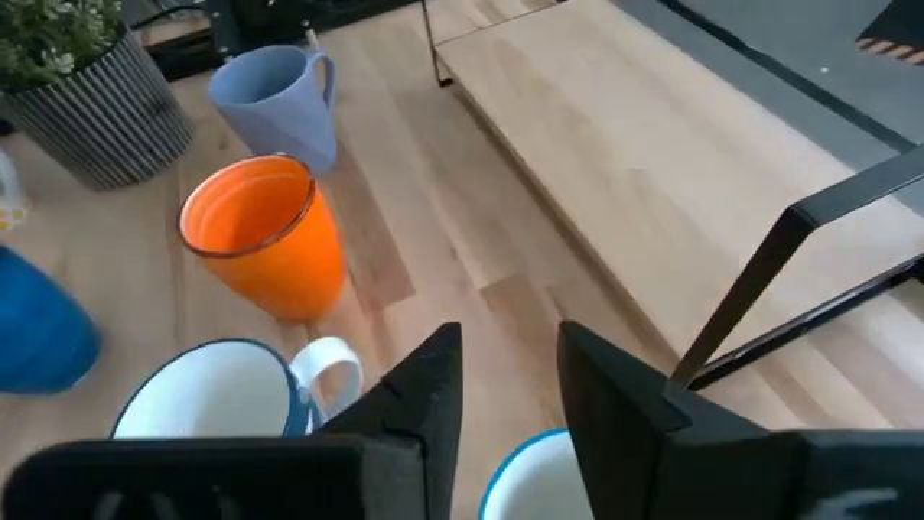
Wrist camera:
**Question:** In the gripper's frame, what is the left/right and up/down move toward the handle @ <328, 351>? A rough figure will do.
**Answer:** left 8cm, then down 7cm

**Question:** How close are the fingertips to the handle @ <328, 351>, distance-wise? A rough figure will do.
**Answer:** 15cm

